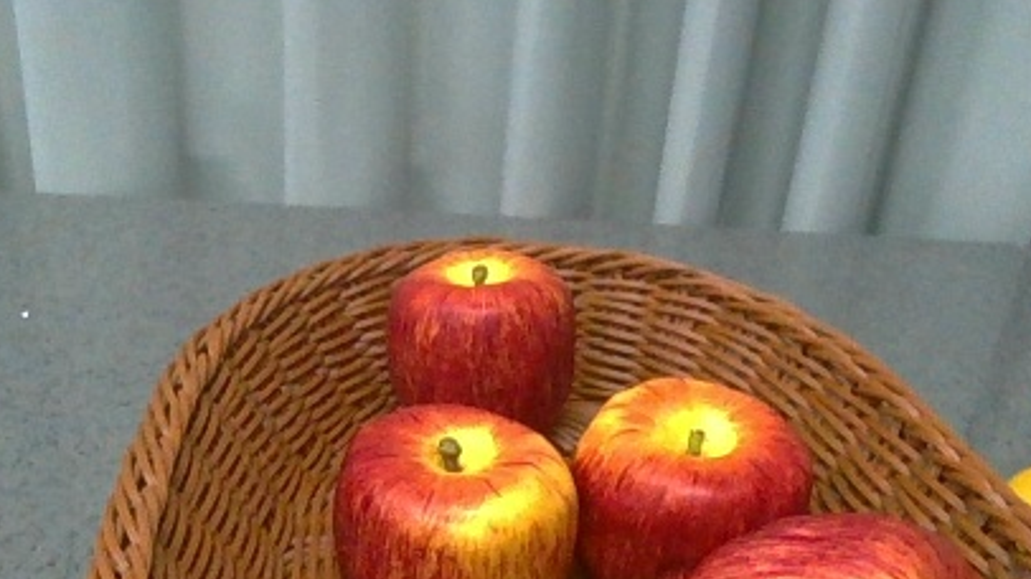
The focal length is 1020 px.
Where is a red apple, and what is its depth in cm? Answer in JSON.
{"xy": [453, 499], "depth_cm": 26.2}
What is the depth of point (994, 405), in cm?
45.7
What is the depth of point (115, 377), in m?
0.46
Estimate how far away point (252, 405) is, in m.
0.35
